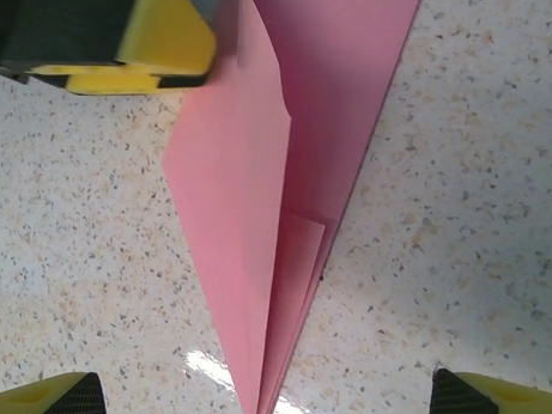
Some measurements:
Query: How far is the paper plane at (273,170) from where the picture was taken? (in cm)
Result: 19.2 cm
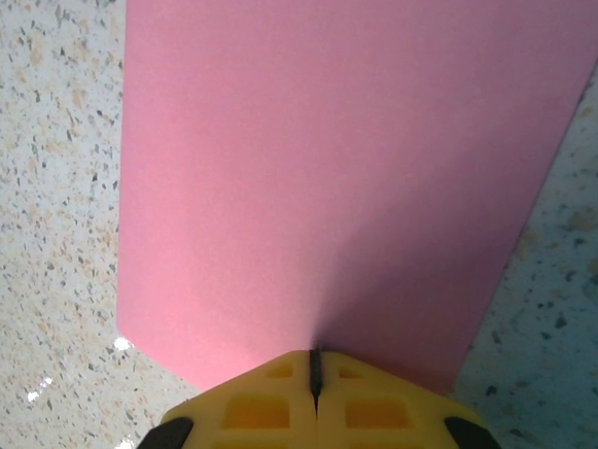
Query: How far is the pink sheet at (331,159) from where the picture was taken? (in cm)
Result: 7.9 cm
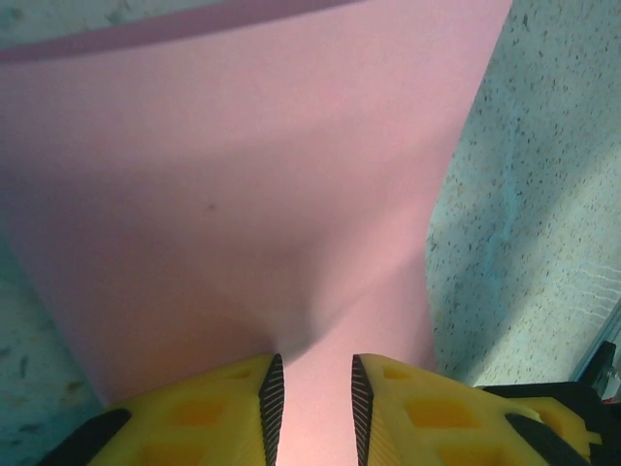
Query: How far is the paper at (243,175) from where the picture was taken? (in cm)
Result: 7.3 cm
